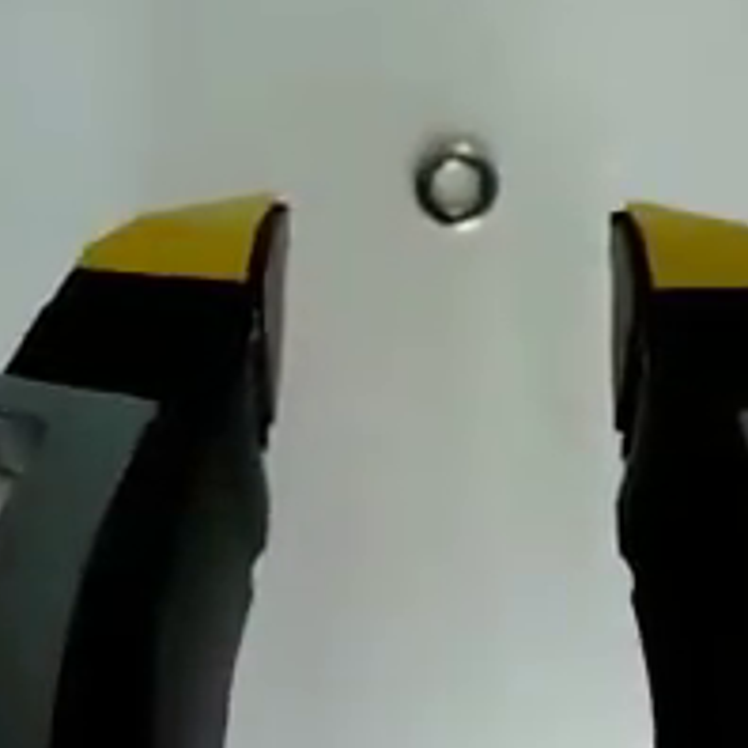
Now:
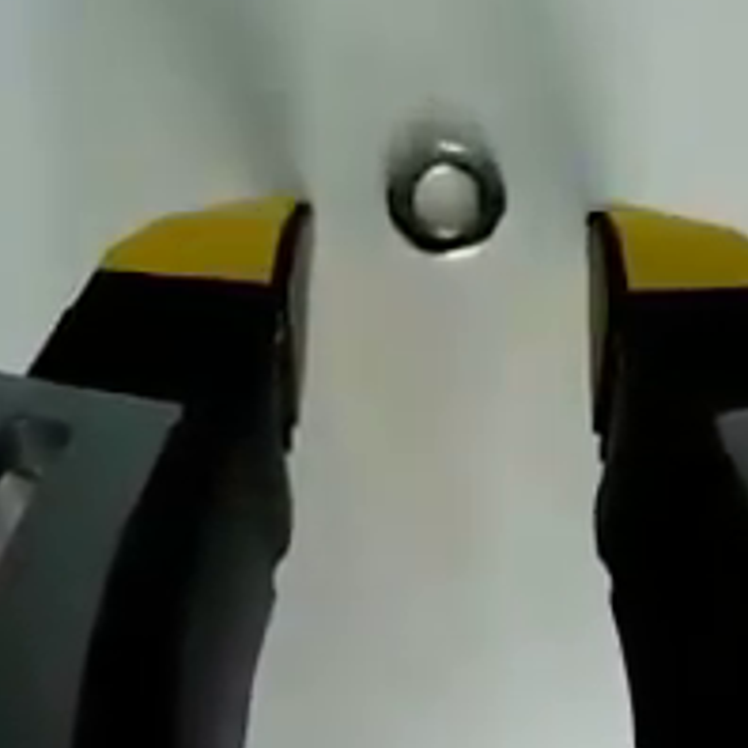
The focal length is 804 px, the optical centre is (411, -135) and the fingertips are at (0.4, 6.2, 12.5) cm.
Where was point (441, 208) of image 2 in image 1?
[454, 190]
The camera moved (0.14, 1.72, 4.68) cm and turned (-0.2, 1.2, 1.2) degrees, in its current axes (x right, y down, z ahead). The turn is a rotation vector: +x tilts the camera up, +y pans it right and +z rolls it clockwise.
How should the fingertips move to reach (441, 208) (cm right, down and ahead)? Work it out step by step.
Match in image 1: (454, 190)
Lens distortion: too large to triangulate
Depth by eye ≈ 12.1 cm
Right of the camera ≈ 0.5 cm
Down from the camera ≈ 5.5 cm
From the fingertips = (right, down, depth) − fingertips = (0.5, 5.5, 12.1) − (0.4, 6.2, 12.5) = (0.1, -0.7, -0.4) cm
Would closing now pinch that exact spot? yes
